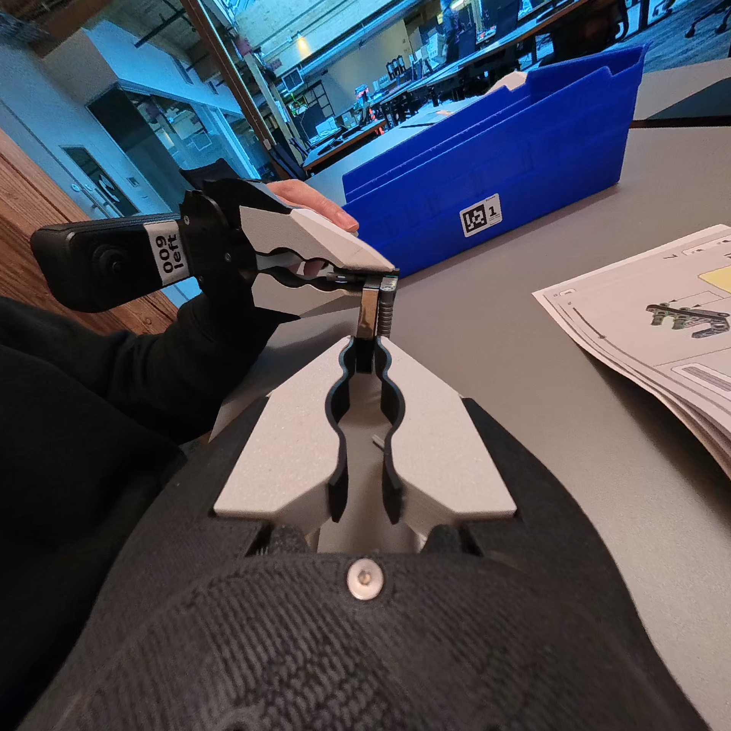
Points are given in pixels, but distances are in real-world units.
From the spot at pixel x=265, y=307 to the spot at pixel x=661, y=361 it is 0.226 m.
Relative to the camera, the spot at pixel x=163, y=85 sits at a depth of 4.441 m.
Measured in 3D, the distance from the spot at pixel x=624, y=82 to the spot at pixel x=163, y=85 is 6.482 m.
